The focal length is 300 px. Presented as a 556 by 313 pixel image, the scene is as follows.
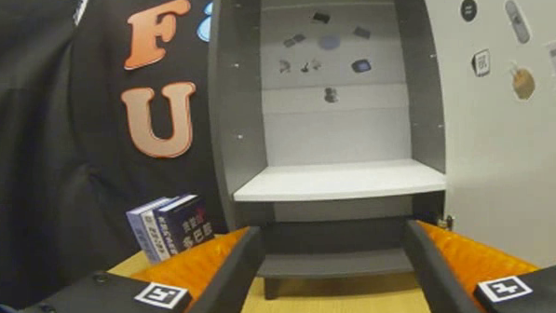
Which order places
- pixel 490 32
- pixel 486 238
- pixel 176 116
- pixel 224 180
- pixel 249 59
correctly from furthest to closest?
pixel 176 116 > pixel 249 59 > pixel 224 180 > pixel 486 238 > pixel 490 32

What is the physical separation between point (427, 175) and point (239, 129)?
0.384 metres

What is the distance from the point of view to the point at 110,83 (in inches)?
40.67

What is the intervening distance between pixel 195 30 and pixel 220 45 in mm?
582

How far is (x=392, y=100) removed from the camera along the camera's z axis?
0.716 metres

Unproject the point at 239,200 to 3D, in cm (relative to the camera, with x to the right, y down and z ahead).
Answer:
(-7.1, 9.2, 54.9)

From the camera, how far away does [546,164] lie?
22.8cm

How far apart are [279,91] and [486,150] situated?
0.535 meters

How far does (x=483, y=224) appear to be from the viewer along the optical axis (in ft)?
1.221

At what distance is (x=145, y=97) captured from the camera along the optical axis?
3.298ft

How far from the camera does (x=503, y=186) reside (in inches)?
12.51

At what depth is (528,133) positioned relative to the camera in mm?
254

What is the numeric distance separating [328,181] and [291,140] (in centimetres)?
20.9

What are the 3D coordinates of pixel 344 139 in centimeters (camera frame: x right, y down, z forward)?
(16.5, -4.9, 75.1)

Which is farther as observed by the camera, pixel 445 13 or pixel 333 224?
pixel 333 224

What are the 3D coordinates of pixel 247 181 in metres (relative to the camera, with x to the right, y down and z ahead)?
(-0.063, 0.057, 0.612)

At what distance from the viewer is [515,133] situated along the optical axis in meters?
0.278

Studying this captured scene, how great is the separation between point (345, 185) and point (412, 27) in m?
0.432

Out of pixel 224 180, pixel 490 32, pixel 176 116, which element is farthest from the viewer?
pixel 176 116

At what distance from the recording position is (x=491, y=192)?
34.8 cm

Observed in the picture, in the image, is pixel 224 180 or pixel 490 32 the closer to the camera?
pixel 490 32

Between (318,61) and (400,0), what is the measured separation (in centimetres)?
28.3
